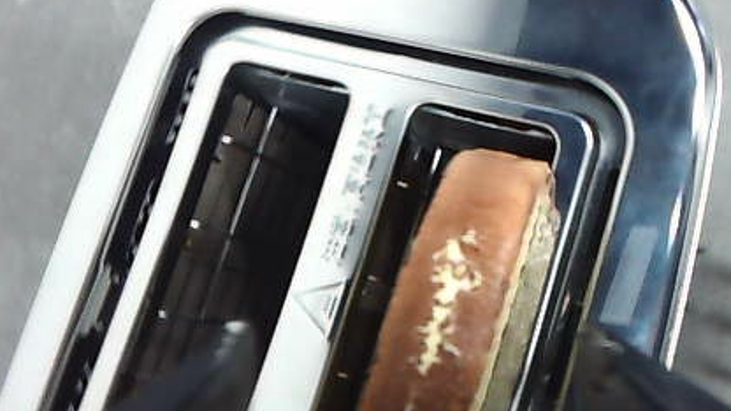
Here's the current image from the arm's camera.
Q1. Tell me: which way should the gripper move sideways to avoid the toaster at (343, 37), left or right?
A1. right

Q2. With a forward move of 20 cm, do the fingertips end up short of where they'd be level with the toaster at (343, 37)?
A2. no

